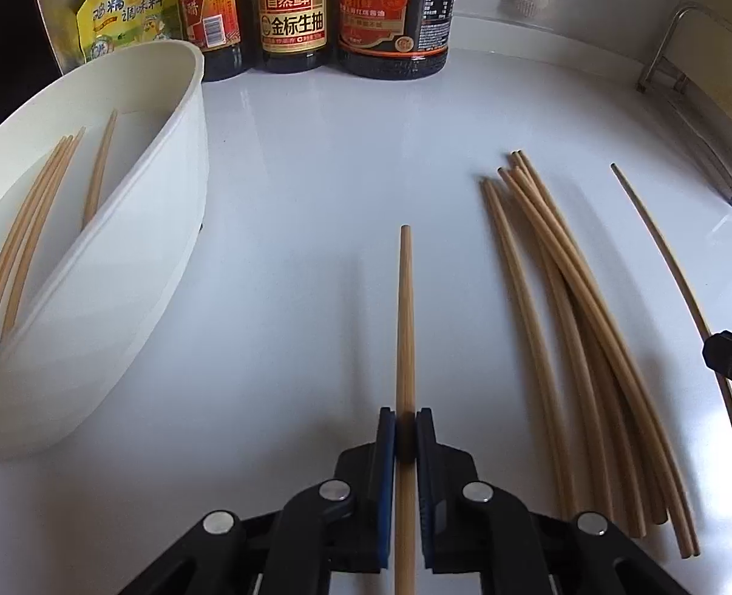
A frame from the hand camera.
| the point at column 369, row 486 depth value | 7.9 cm |
| the point at column 544, row 27 to the point at column 369, row 486 dist | 46.1 cm |
| distance camera to the point at column 651, row 365 | 15.1 cm |
| closer to camera (the point at column 533, row 252 vs the point at column 492, row 383) | The point at column 492, row 383 |
| closest between the point at column 544, row 27 and the point at column 174, row 384 | The point at column 174, row 384 |
| the point at column 347, row 160 observed depth | 22.2 cm |
| real distance the point at column 347, row 160 to the point at column 492, row 383 | 15.6 cm |
